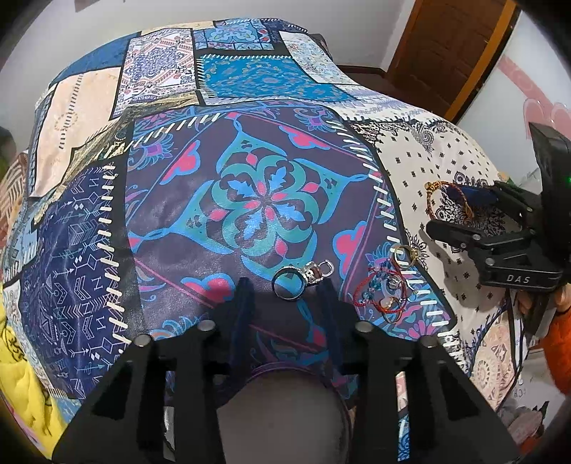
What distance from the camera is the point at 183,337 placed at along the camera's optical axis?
0.228 feet

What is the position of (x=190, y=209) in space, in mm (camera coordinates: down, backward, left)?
(-13, -125, 59)

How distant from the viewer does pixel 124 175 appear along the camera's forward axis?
4.94 inches

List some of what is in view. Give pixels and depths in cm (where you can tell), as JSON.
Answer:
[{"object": "yellow cloth", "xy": [18, 371]}, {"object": "heart-shaped tin", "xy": [286, 403]}, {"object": "wooden door", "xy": [460, 39]}, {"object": "bedspread", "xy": [250, 200], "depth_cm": 13.4}, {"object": "clasp", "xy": [298, 279], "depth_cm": 12.9}]

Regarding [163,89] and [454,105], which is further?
[454,105]

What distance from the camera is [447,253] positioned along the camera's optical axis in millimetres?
167

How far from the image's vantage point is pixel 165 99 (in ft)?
0.746

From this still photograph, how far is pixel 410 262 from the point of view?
0.511 feet

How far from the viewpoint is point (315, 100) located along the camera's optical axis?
0.282 m

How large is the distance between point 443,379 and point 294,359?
0.081 metres

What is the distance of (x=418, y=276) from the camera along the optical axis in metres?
0.149

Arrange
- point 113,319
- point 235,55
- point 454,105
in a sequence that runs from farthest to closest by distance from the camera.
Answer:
point 454,105 → point 235,55 → point 113,319

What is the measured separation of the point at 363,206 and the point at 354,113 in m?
0.125

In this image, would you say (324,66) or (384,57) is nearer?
(324,66)

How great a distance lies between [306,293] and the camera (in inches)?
4.99

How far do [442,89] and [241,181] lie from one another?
1.898 m

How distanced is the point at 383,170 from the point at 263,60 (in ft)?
1.319

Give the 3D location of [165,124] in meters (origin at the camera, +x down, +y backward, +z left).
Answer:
(-0.090, -0.151, 0.103)
